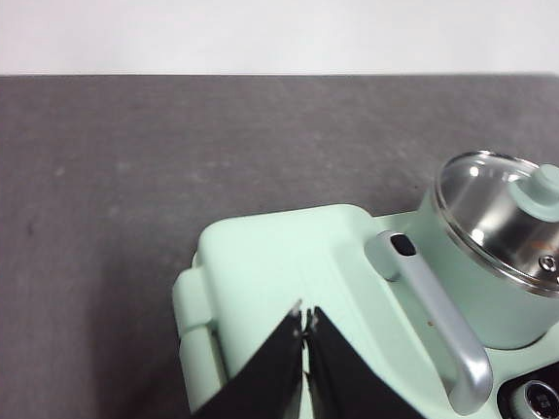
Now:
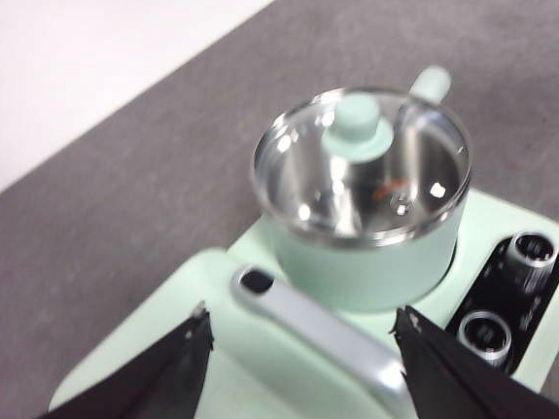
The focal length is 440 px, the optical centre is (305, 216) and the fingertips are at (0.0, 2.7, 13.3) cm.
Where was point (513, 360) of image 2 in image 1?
out of view
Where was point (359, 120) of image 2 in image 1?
[554, 186]
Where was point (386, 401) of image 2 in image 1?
[457, 387]
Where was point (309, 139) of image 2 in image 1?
[489, 180]
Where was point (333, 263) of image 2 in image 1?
[465, 268]
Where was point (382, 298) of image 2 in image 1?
[477, 325]
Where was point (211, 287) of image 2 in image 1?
[349, 231]
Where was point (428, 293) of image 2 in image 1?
[505, 349]
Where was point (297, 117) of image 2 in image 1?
[495, 161]
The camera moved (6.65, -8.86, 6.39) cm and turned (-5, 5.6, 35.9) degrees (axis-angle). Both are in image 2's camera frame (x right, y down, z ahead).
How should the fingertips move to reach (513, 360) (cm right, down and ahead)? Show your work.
Same point in image 1: out of view, so can't triangulate
Estimated depth ~ 29.7 cm
Right of the camera ~ 13.9 cm
Down from the camera ~ 9.6 cm
From the fingertips = (right, down, depth) - fingertips = (13.9, 9.6, 29.7) - (0.0, 2.7, 13.3) = (13.9, 6.9, 16.4) cm
Between the fingers? no
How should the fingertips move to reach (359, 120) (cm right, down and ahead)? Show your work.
Same point in image 1: (554, 186)
Lens distortion: small
Without the rotation = (554, 186) rotated by (5, -5.6, -35.9) degrees = (434, 26)
Disparity in y = 26 - 120 = -94 px
Pixels from centre = 26 - 216 = -190 px
Depth = (focal length * move down - pixels from centre * move ahead) / disparity = (440 * (-8.86) - (-190) * 6.39) / (-94) = (-3898.4 - (-1214.1)) / (-94) = -2684.3 / (-94) = 28.6 cm
Right of the camera = (x - centre x) * depth / focal length = (359 - 305) * 28.6 / 440 = 3.5 cm
Down from the camera = (y - centre y) * depth / focal length = (120 - 216) * 28.6 / 440 = -6.2 cm
From the fingertips = (right, down, depth) - fingertips = (3.5, -6.2, 28.6) - (0.0, 2.7, 13.3) = (3.5, -8.9, 15.3) cm
Between the fingers? no
